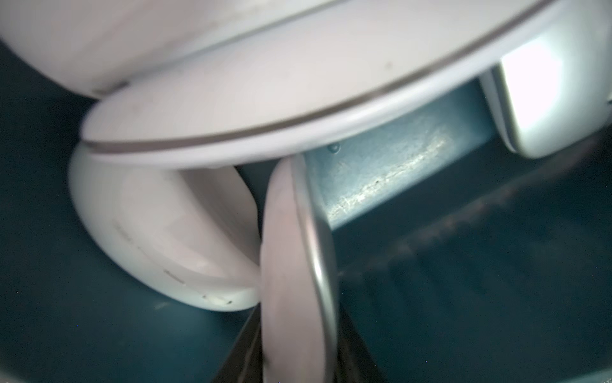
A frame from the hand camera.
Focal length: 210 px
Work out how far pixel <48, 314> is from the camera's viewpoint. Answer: I'd estimate 7.7 cm.
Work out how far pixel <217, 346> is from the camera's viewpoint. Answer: I'd estimate 12.6 cm.
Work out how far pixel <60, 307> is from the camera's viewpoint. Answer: I'd estimate 8.0 cm.
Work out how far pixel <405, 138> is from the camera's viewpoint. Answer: I'd estimate 9.5 cm.
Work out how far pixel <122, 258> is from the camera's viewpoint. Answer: I'd estimate 8.9 cm.
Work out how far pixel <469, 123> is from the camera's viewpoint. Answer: I'd estimate 9.2 cm.
